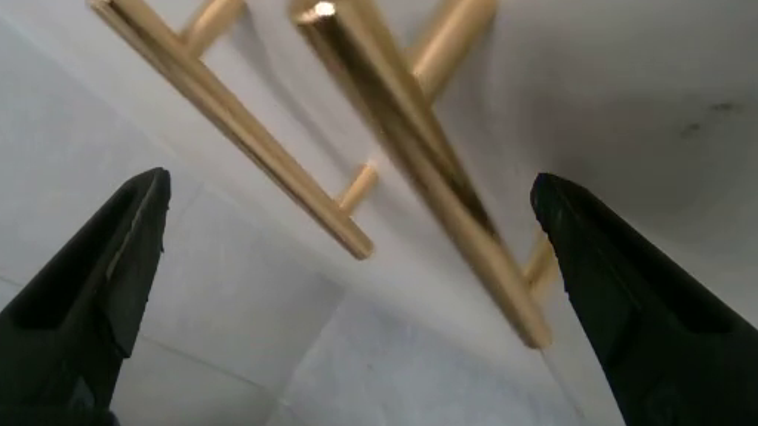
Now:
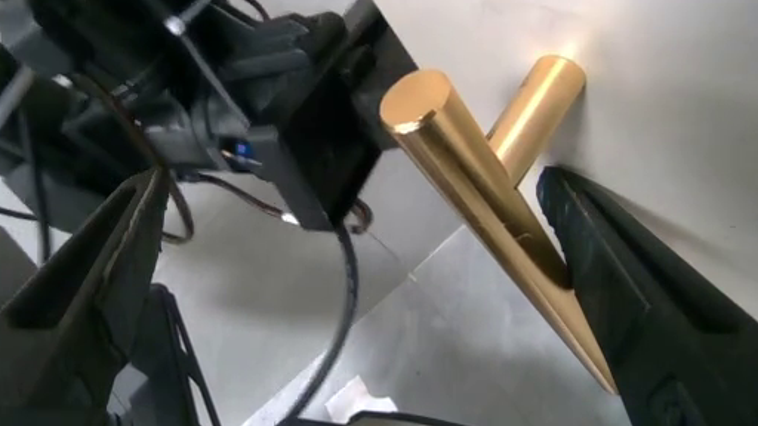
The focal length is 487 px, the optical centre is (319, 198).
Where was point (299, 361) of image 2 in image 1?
out of view
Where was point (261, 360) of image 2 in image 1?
out of view
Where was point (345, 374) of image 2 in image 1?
out of view
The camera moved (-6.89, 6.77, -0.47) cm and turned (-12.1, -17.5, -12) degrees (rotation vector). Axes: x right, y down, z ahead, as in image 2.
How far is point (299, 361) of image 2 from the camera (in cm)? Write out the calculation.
In image 1: out of view, so can't triangulate
Depth by eye ≈ 92.8 cm
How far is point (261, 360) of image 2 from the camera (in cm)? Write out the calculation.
In image 1: out of view, so can't triangulate
Depth by eye ≈ 88.7 cm
